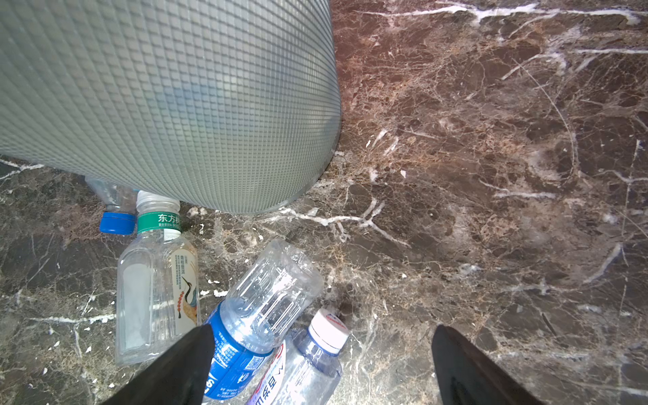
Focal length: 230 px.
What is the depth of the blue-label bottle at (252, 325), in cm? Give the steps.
Physical span ≈ 6.1 cm
Edge pixels: (221, 302), (279, 346)
Span in pixels = √((279 - 221)² + (346 - 302)²) = 73 px
Depth = focal length × physical span / span in pixels = 230 × 6.1 / 73 = 19.2 cm
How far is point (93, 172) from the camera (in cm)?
12.2
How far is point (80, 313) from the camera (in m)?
0.294
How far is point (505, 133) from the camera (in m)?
0.223
